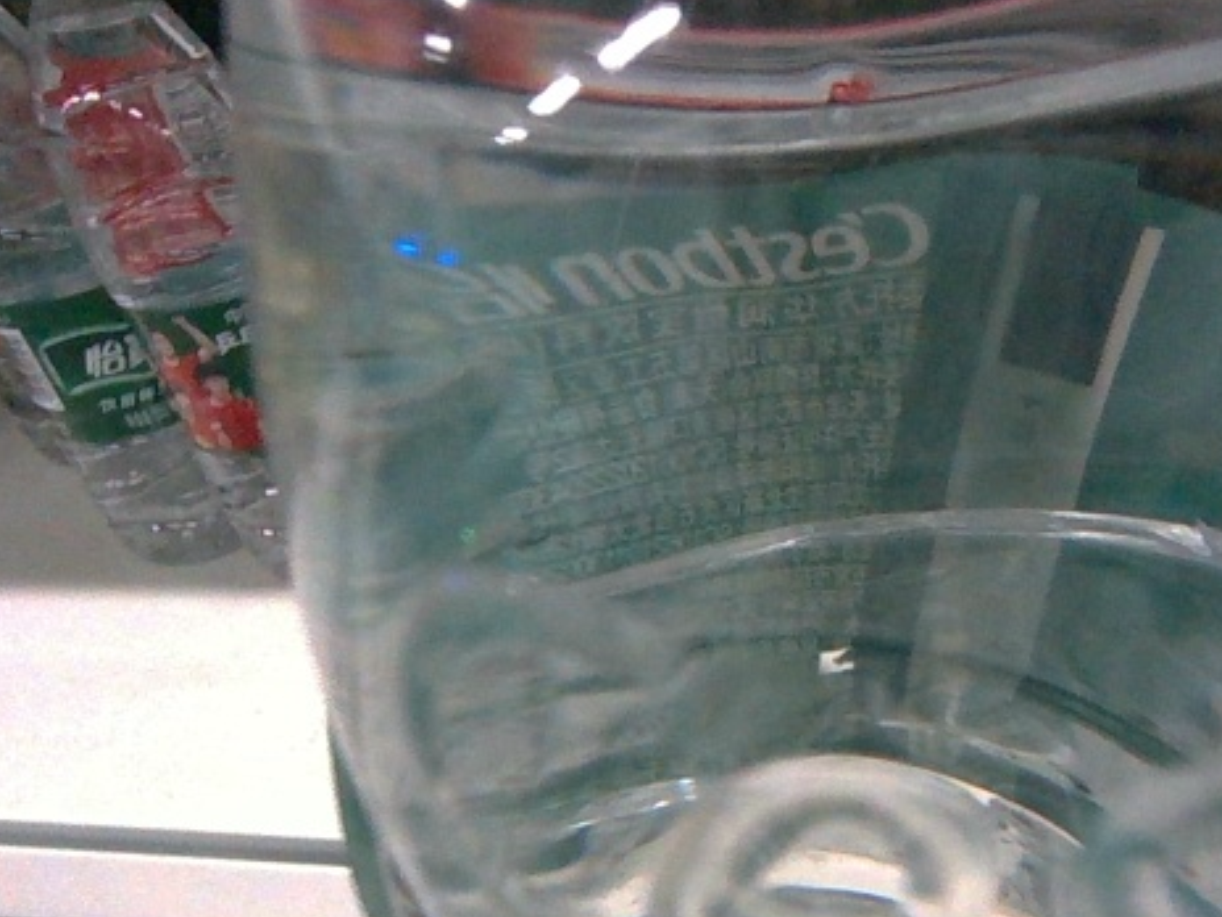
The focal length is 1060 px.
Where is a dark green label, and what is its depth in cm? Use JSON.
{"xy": [77, 349], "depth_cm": 35.5}
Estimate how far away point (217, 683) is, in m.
0.365
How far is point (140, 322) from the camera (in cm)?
33.1
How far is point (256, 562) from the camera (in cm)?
42.0
